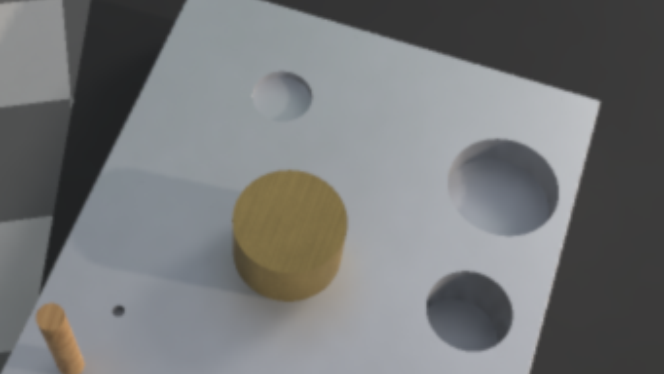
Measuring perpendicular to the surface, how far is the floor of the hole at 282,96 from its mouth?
0.004 metres.

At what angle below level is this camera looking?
61°.

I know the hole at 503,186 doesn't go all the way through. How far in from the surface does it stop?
0.015 metres.

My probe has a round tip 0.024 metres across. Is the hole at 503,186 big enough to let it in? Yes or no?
Yes.

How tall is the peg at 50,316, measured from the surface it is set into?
0.044 metres.

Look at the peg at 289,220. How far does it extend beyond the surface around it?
0.024 metres.

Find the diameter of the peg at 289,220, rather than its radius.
0.039 metres.

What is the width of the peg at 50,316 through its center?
0.009 metres.

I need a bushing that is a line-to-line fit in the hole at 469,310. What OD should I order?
0.030 metres.

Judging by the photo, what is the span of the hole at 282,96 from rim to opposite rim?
0.023 metres.

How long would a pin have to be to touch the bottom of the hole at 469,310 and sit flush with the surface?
0.026 metres.

